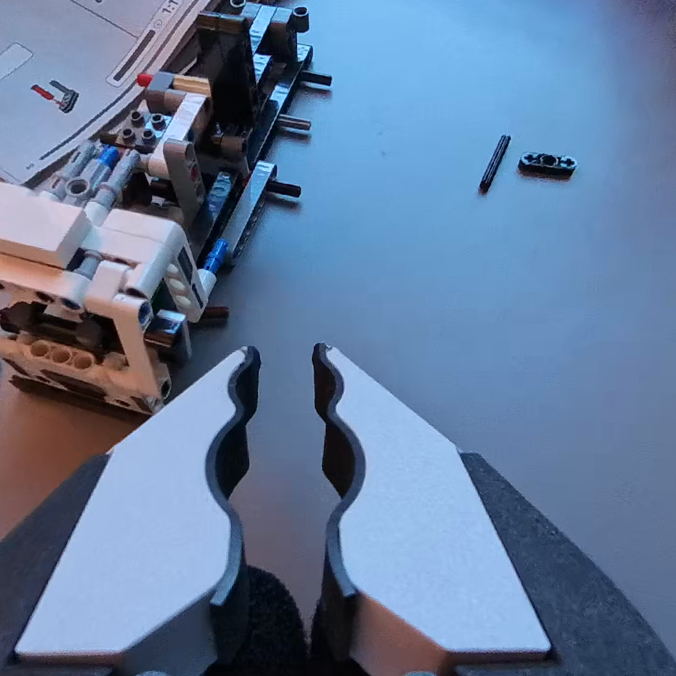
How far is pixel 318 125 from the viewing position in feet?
0.856

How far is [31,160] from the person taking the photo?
9.53 inches

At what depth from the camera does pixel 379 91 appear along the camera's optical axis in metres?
0.273

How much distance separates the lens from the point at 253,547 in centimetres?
15.9

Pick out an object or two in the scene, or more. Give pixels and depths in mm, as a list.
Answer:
- black axle (494, 163): 242 mm
- half-built lego model (104, 232): 143 mm
- short black beam (547, 163): 247 mm

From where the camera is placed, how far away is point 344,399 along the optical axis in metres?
0.112

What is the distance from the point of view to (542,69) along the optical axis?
282 mm

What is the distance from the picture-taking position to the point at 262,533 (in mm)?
162

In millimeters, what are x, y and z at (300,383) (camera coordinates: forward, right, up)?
(191, -16, -19)

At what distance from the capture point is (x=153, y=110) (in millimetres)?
202

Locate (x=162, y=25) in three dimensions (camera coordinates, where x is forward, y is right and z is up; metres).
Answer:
(0.273, -0.090, 0.151)
